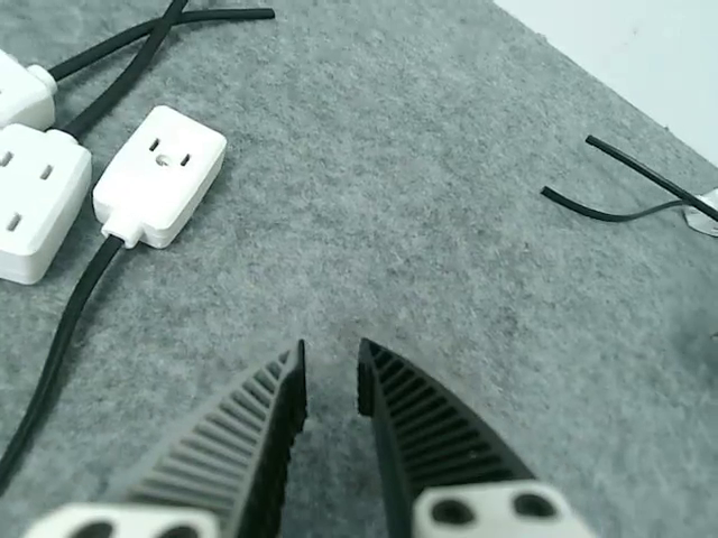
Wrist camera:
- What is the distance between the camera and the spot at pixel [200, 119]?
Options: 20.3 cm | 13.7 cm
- 20.3 cm
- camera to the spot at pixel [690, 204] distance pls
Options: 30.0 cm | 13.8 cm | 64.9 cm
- 30.0 cm
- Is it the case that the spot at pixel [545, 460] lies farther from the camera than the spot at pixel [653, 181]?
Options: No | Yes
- No
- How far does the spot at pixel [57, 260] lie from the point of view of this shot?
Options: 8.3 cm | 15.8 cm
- 15.8 cm
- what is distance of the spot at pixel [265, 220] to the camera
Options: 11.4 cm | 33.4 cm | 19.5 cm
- 19.5 cm
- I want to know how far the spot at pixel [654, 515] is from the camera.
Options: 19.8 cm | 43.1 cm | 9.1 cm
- 19.8 cm
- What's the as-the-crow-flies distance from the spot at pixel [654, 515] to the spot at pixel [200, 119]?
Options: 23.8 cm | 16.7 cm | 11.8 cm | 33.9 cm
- 23.8 cm
